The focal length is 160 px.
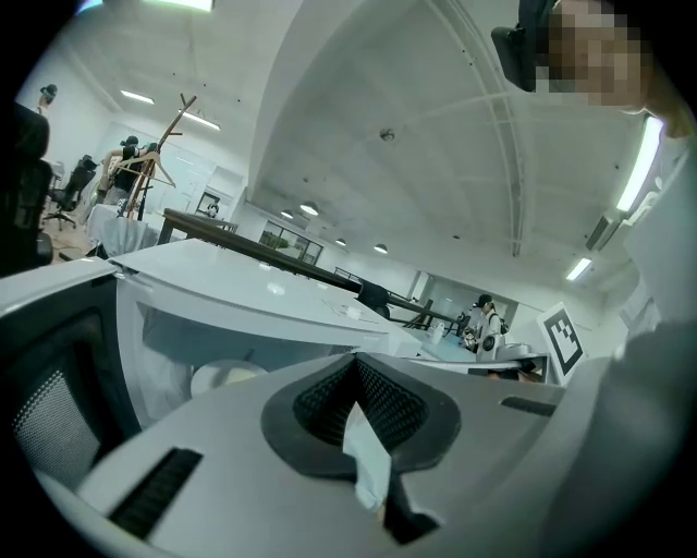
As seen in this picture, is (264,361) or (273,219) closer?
(264,361)

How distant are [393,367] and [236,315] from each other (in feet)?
0.457

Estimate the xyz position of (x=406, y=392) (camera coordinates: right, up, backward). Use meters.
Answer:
(0.025, -0.054, -0.063)

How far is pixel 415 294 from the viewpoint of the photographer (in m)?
5.117

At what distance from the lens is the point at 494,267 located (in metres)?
3.465

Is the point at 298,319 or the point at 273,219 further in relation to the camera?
the point at 273,219

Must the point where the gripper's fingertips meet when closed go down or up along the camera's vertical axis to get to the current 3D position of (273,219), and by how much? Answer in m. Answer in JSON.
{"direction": "up", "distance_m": 1.957}

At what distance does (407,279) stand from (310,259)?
337.9 centimetres

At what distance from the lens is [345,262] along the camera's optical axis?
229.00 inches

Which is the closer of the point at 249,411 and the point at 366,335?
the point at 249,411

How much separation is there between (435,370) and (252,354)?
39.9 centimetres

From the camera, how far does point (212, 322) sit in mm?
122

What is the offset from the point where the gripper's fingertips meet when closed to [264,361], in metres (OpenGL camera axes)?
(-0.210, -0.150, -0.221)

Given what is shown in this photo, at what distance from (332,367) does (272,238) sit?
611.6 centimetres

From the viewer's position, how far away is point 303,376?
0.077 meters

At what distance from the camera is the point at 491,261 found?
3504 mm

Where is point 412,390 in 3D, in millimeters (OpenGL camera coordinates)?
(27, -52, -62)

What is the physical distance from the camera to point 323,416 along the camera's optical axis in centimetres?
7.5

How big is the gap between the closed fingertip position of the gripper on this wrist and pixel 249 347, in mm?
372

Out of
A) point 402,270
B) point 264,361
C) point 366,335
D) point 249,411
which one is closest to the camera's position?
point 249,411

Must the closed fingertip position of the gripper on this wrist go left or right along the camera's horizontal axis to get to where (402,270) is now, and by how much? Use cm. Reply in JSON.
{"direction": "right", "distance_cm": 168.4}

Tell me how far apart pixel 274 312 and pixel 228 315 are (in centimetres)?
4.4

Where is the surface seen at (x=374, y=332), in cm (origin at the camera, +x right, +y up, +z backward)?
(3.5, -8.9, -23.9)

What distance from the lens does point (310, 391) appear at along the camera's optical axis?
0.068 m

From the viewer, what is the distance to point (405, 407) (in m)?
0.063

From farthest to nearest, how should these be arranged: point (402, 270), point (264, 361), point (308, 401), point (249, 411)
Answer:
1. point (402, 270)
2. point (264, 361)
3. point (308, 401)
4. point (249, 411)

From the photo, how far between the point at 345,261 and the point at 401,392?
18.984ft
